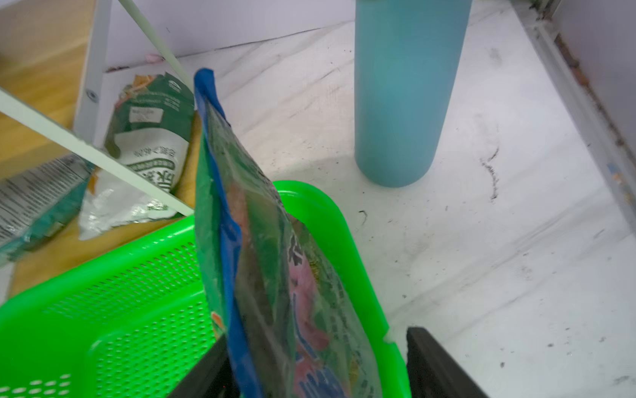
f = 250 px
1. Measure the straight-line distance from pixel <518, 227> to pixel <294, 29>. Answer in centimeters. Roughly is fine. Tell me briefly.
Straight-line distance, pixel <518, 227> to pixel <294, 29>: 46 cm.
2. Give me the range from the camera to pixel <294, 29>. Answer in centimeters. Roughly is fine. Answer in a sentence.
The range from the camera to pixel <294, 29> is 47 cm.
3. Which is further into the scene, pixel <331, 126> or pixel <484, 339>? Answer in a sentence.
Checking pixel <331, 126> against pixel <484, 339>, the farther from the camera turns out to be pixel <331, 126>.
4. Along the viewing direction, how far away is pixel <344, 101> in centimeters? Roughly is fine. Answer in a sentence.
From the viewpoint of this photo, pixel <344, 101> is 40 cm away.
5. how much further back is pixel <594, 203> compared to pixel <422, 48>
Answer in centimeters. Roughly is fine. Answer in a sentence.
Compared with pixel <422, 48>, pixel <594, 203> is farther from the lens by 11 cm.
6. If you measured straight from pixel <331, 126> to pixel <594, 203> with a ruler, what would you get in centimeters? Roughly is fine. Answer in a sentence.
Between pixel <331, 126> and pixel <594, 203>, the distance is 32 cm.
